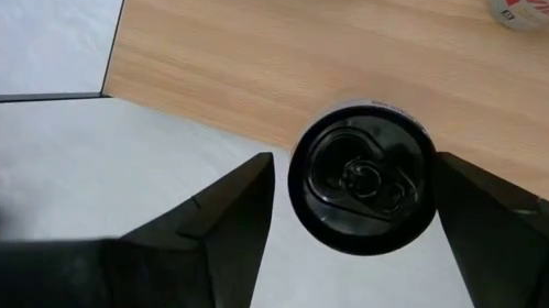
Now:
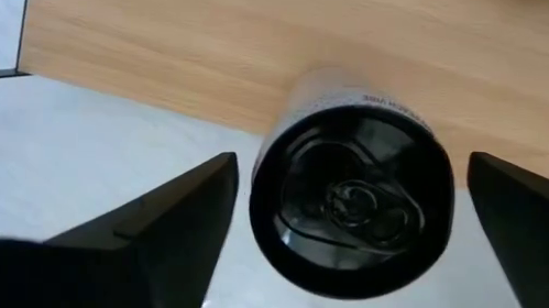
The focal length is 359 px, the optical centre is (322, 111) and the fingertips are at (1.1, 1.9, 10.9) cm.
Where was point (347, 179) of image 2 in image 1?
[359, 160]
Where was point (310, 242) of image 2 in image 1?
[331, 209]
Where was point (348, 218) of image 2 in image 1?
[359, 190]
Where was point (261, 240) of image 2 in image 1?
[297, 204]
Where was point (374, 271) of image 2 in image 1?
[380, 237]
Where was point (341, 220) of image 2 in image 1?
[354, 191]
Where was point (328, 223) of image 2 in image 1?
[344, 193]
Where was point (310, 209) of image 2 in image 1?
[331, 183]
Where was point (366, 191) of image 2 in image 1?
[373, 170]
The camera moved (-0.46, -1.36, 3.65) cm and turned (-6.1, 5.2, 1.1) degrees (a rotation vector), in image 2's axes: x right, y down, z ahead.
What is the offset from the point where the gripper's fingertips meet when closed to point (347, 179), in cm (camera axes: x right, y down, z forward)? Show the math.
Match in image 1: (359, 160)
Lens distortion: small
Corrected for the turn = (359, 160) rotated by (6.1, -5.2, -1.1) degrees = (327, 121)
Shift in y = 121 - 179 = -58 px
Pixels from centre = 121 - 111 = 10 px
Depth = (focal length * move down - pixels from centre * move ahead) / shift = (359 * (-1.36) - 10 * 3.65) / (-58) = (-488.24 - 36.5) / (-58) = -524.74 / (-58) = 9.0 cm
Right of the camera = (x - centre x) * depth / focal length = (347 - 322) * 9.0 / 359 = 0.6 cm
Down from the camera = (y - centre y) * depth / focal length = (179 - 111) * 9.0 / 359 = 1.7 cm
Offset = (right, down, depth) - fingertips = (0.6, 1.7, 9.0) - (1.1, 1.9, 10.9) = (-0.5, -0.2, -1.9) cm
Between the fingers? yes
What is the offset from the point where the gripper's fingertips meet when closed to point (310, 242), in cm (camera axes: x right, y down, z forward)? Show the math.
Match in image 1: (331, 209)
Lens distortion: small
Corrected for the turn = (331, 209) rotated by (6.1, -5.2, -1.1) degrees = (300, 169)
Shift in y = 169 - 242 = -73 px
Pixels from centre = 169 - 111 = 58 px
Depth = (focal length * move down - pixels from centre * move ahead) / shift = (359 * (-1.36) - 58 * 3.65) / (-73) = (-488.24 - 211.7) / (-73) = -699.94 / (-73) = 9.6 cm
Right of the camera = (x - centre x) * depth / focal length = (310 - 322) * 9.6 / 359 = -0.3 cm
Down from the camera = (y - centre y) * depth / focal length = (242 - 111) * 9.6 / 359 = 3.5 cm
Offset = (right, down, depth) - fingertips = (-0.3, 3.5, 9.6) - (1.1, 1.9, 10.9) = (-1.4, 1.6, -1.3) cm
Between the fingers? maybe
